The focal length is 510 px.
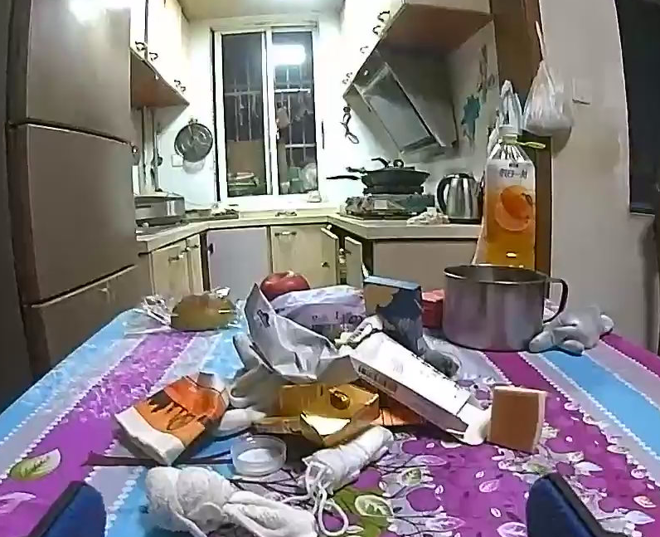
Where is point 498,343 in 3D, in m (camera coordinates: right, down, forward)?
(0.206, 0.087, 0.592)

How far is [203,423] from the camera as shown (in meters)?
0.36

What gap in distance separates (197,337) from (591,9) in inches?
70.62

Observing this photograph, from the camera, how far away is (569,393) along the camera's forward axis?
1.503ft

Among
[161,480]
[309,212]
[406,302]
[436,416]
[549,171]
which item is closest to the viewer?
[161,480]

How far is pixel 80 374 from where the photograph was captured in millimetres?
544

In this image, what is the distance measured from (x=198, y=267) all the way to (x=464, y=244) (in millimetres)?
1585

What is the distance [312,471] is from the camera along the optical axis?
0.31 m

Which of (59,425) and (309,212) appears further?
(309,212)

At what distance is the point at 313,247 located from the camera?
327.7 centimetres

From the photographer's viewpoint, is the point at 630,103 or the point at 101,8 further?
the point at 630,103

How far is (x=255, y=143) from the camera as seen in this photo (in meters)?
3.78

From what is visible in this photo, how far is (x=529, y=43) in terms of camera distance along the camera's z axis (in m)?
1.54

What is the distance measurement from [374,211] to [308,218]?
910 mm

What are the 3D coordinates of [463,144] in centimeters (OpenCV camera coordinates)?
(64.5, -61.6, 238.1)

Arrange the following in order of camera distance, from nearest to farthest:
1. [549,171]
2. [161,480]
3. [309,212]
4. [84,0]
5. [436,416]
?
1. [161,480]
2. [436,416]
3. [84,0]
4. [549,171]
5. [309,212]

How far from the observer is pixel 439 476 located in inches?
12.76

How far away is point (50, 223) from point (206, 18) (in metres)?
3.17

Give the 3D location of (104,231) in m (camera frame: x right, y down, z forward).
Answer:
(-0.542, -0.101, 1.146)

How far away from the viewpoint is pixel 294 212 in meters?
3.55

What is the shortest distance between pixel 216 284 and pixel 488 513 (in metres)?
3.11

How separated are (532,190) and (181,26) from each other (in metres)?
3.18

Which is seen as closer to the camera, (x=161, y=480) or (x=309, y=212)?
(x=161, y=480)
